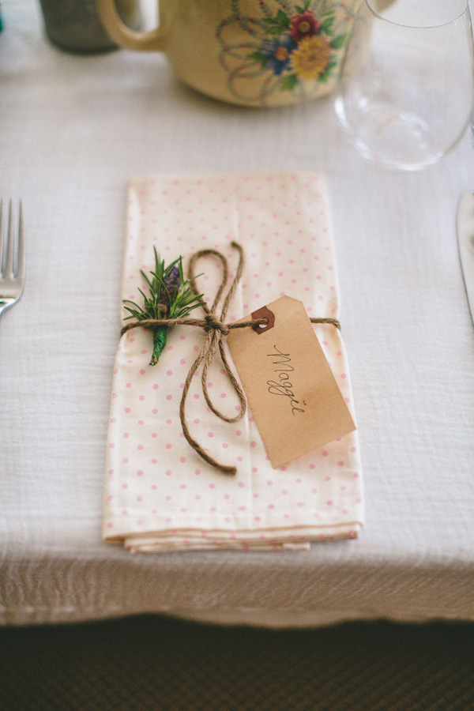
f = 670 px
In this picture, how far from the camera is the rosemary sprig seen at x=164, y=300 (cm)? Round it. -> That's 38 cm.
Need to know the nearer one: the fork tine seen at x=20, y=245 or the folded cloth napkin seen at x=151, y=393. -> The folded cloth napkin.
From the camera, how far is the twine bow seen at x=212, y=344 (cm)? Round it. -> Looks like 36 cm.
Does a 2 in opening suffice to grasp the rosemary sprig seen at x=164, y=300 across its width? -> yep
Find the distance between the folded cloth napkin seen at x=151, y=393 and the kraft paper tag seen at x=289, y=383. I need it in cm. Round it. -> About 7 cm.
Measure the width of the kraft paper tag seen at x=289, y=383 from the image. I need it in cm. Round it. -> Maybe 5 cm.
